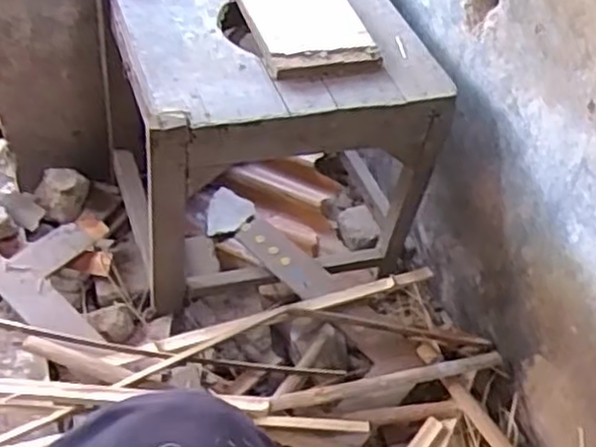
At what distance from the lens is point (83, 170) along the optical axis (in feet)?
4.443

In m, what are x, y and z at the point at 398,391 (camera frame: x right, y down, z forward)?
(0.146, 0.244, 1.075)

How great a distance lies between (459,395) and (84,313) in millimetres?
586

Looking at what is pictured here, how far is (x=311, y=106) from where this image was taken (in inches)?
36.78

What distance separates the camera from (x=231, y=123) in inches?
35.03

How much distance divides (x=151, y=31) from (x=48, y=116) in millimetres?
378

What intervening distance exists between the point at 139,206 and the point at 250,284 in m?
0.296

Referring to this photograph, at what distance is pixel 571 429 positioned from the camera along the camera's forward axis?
0.994 m

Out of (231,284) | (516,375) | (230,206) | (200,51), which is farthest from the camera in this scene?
(230,206)

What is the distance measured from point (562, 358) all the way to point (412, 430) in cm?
23.4

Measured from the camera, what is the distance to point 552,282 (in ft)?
3.180

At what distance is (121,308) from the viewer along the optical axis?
1.160 meters

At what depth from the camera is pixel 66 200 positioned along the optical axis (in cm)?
129.1

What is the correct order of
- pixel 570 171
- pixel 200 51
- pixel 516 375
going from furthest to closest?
1. pixel 516 375
2. pixel 200 51
3. pixel 570 171

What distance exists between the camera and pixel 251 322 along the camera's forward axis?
110.2 cm

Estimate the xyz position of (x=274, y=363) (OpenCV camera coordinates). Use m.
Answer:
(-0.034, 0.203, 1.072)

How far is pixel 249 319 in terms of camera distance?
3.630 feet

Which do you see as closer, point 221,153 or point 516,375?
point 221,153

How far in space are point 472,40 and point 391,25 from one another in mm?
121

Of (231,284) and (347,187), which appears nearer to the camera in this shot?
(231,284)

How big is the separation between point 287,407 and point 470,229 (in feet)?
1.332

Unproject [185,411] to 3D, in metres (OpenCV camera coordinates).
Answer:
(-0.070, 0.117, 0.466)

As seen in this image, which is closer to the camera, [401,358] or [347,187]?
[401,358]
